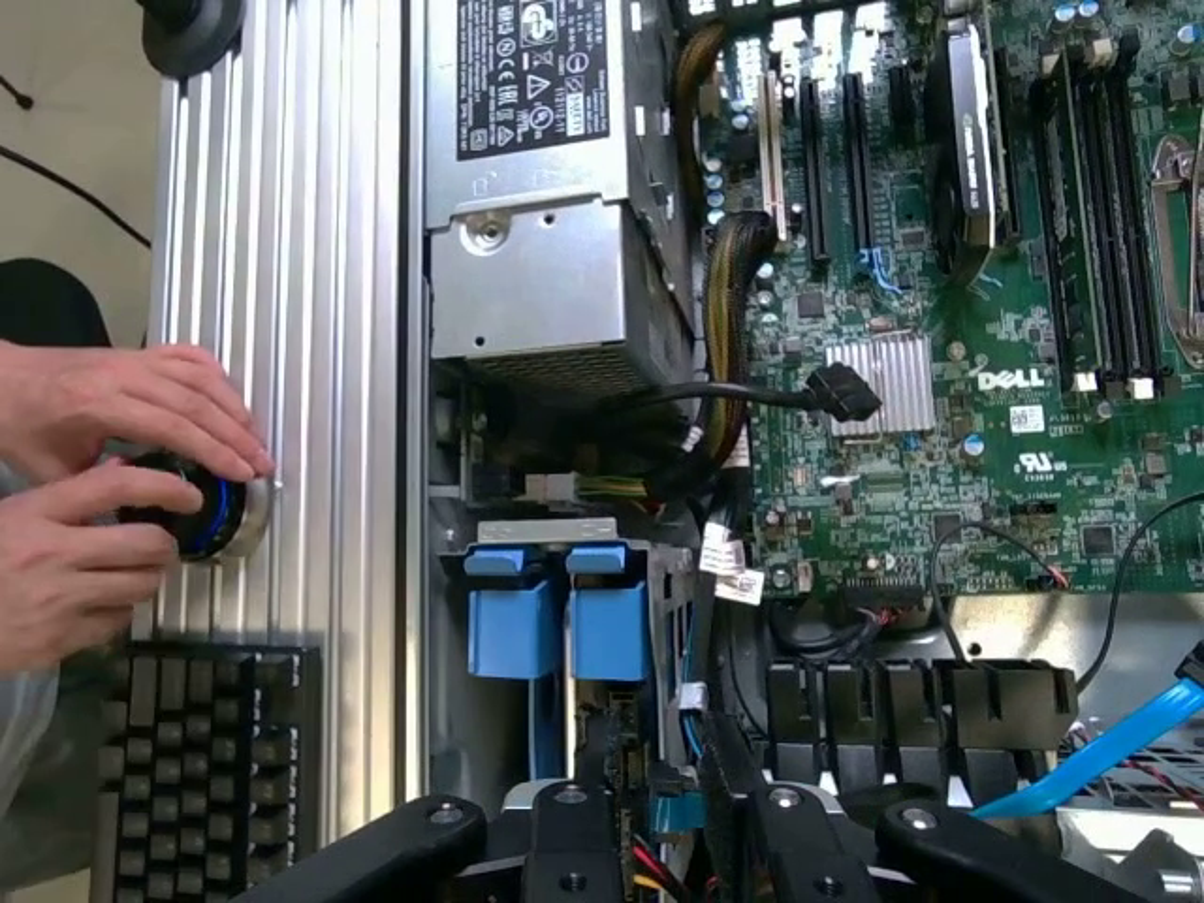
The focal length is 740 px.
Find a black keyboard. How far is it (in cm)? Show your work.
Position in the image: (207, 809)
Edges: (100, 771), (318, 780)
Size in the image = √((318 - 100)² + (780 - 771)²) = 218 px
True size ≈ 12.3 cm
Depth = focal length · true size / size in the image = 740 · 12.3 / 218 = 41.8 cm
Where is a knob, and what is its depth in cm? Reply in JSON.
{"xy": [228, 525], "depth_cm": 41.6}
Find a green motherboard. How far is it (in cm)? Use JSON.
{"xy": [1050, 456], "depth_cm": 31.9}
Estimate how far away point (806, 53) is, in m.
0.365
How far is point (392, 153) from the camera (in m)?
0.448
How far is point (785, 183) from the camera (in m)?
0.356
